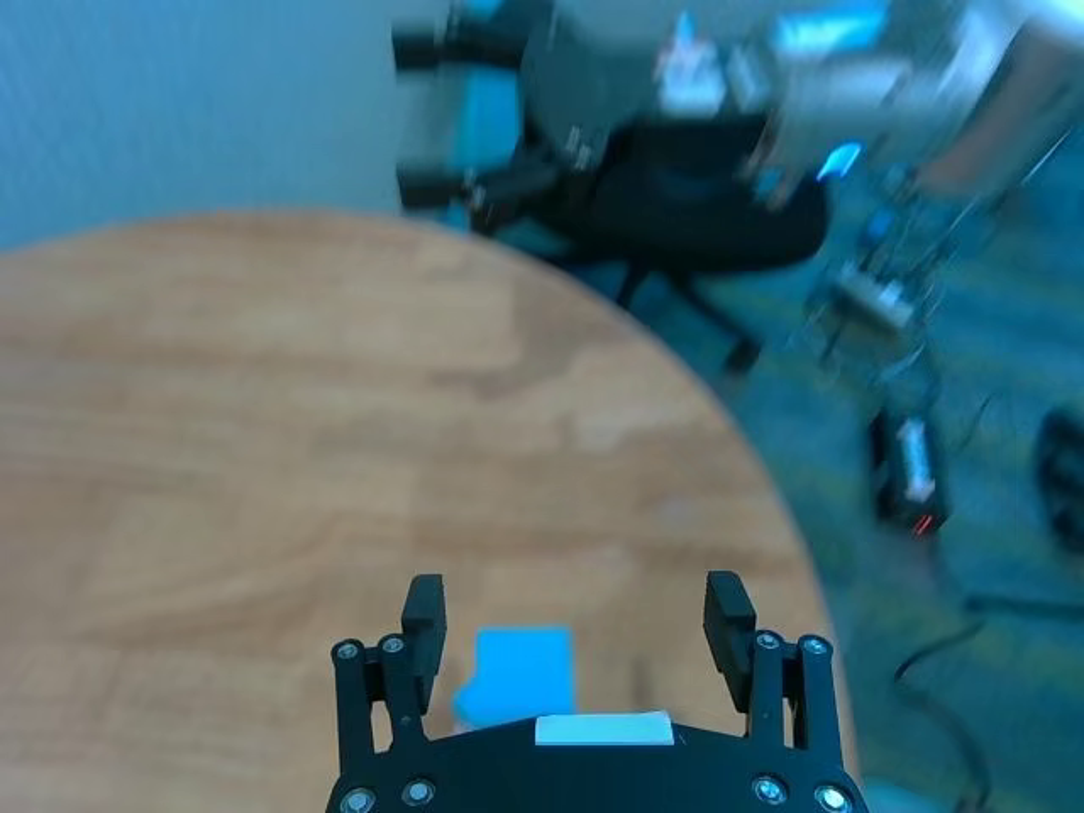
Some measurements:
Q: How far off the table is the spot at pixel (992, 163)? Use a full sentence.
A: Measured up from the table, the spot at pixel (992, 163) is at 154mm.
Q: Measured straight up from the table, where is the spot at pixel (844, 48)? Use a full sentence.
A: Measured up from the table, the spot at pixel (844, 48) is at 189mm.
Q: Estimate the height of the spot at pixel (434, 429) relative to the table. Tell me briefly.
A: The spot at pixel (434, 429) is 0mm above the table.
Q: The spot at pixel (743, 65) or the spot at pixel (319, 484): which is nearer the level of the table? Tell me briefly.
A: The one that's lower is the spot at pixel (319, 484).
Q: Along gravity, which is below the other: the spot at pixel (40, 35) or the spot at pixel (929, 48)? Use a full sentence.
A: Of the spot at pixel (40, 35) and the spot at pixel (929, 48), the spot at pixel (40, 35) is lower.
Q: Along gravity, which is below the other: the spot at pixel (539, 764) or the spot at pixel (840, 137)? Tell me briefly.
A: The one that's lower is the spot at pixel (840, 137).
